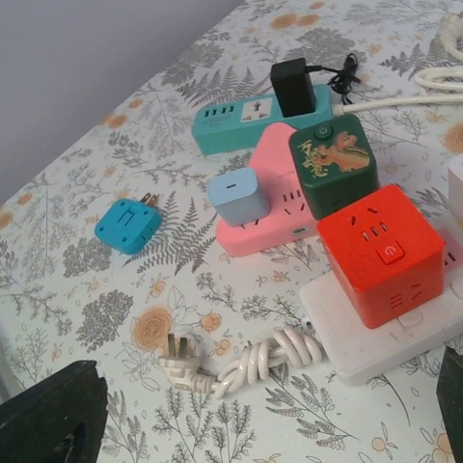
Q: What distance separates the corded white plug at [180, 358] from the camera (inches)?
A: About 12.6 in.
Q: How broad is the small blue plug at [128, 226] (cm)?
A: About 7.7 cm.
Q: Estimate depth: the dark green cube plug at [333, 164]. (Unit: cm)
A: About 29.8 cm.
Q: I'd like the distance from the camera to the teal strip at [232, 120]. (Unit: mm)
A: About 462 mm.
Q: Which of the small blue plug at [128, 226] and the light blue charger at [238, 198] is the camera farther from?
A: The small blue plug.
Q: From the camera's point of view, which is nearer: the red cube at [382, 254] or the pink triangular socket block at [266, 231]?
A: The red cube.
